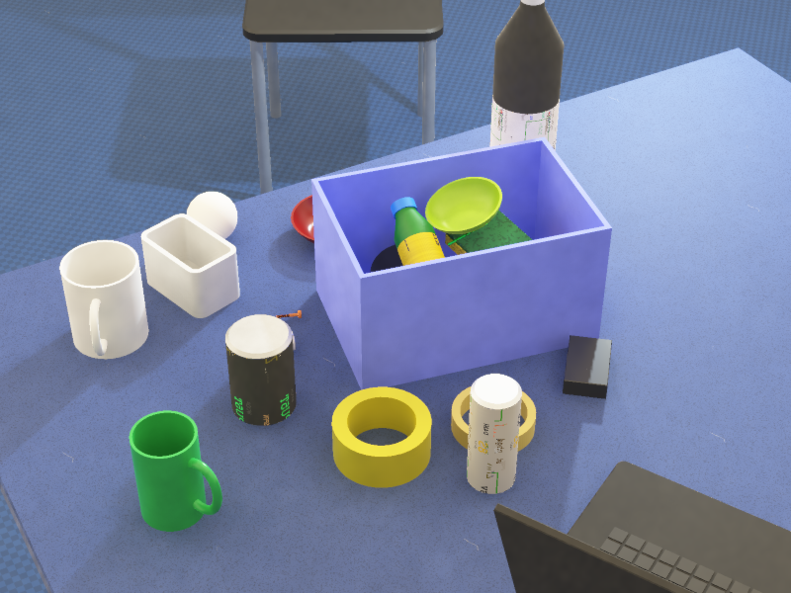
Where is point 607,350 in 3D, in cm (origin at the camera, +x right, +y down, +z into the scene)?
(25.1, 6.4, 168.6)

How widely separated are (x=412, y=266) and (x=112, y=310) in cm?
36.5

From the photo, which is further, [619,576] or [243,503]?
[243,503]

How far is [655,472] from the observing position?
1562mm

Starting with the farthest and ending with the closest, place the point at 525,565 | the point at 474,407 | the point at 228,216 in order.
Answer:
1. the point at 228,216
2. the point at 474,407
3. the point at 525,565

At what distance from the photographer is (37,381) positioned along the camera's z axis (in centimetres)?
167.6

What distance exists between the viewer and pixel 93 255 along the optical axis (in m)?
1.716

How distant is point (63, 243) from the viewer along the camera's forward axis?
10.682ft

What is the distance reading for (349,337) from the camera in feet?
5.481

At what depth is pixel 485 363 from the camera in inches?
66.78

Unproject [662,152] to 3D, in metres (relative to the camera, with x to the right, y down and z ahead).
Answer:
(0.385, -0.207, 2.054)

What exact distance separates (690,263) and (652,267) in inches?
2.04

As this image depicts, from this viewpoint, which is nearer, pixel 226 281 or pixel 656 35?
pixel 226 281

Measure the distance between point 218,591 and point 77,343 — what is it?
41.9cm

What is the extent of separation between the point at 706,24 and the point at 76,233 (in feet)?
6.241

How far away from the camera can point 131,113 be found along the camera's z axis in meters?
3.690

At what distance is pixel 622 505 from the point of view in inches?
59.41

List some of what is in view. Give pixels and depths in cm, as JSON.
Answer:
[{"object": "ball", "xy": [215, 212], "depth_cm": 184.2}, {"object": "can", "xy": [493, 433], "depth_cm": 147.4}]
